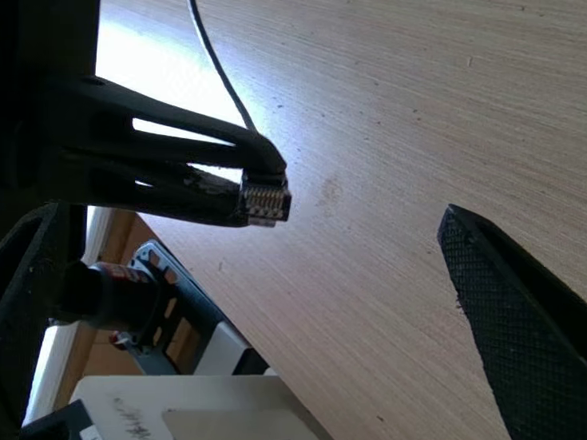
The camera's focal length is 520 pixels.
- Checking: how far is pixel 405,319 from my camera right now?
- 0.281 m.
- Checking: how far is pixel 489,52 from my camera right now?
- 0.259 m.
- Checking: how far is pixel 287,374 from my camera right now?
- 0.341 m.
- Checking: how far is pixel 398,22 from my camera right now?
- 0.296 m.
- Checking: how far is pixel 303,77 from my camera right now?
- 0.347 m.
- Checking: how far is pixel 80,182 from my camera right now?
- 0.144 m.
